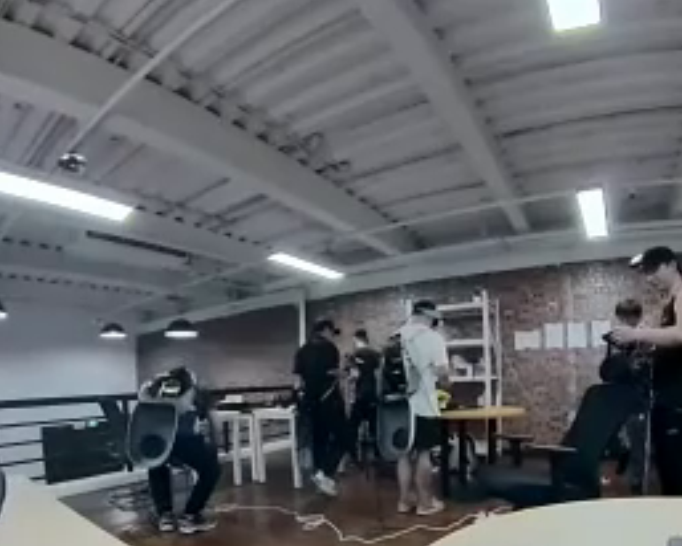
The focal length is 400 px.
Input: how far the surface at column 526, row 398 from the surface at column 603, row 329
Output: 1.15 meters
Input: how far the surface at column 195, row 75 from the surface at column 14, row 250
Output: 3.74 meters
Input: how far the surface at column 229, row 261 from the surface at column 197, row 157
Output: 2.47 meters
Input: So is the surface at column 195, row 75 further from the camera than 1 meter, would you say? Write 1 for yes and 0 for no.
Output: 1
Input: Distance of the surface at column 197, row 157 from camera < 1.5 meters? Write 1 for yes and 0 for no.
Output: 0
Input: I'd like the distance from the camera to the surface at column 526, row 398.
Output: 4.07 meters
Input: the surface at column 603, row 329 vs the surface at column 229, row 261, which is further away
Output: the surface at column 229, row 261
